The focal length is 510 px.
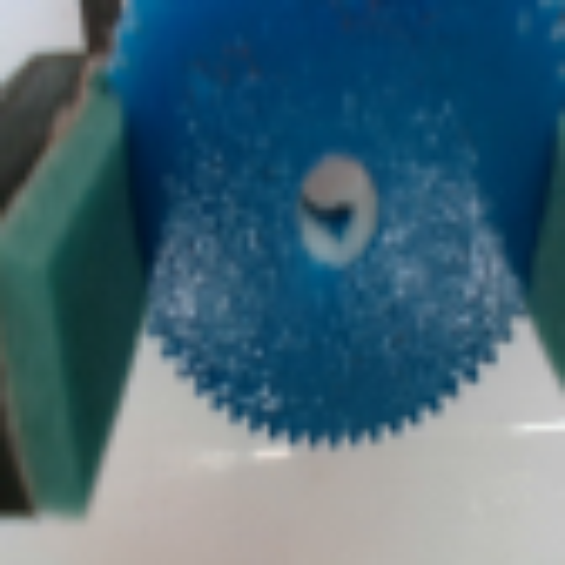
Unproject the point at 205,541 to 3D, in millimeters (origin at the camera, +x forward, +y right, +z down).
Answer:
(381, -65, 209)

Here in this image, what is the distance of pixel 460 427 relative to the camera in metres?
0.355

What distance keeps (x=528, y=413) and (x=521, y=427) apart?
1.2 centimetres

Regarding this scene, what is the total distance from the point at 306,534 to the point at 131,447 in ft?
0.508

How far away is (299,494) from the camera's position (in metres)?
0.365

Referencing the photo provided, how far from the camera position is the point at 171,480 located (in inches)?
14.11

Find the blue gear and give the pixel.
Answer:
[319, 218]

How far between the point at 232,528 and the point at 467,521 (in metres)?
0.192

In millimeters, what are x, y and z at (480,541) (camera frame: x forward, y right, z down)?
(391, 167, 222)

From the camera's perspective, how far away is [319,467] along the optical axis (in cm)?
35.7

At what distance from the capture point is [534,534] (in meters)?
0.391

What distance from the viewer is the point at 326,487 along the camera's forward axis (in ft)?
1.193

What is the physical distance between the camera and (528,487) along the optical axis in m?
0.378

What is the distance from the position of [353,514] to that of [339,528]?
0.017 metres

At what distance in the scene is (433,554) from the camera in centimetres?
39.3
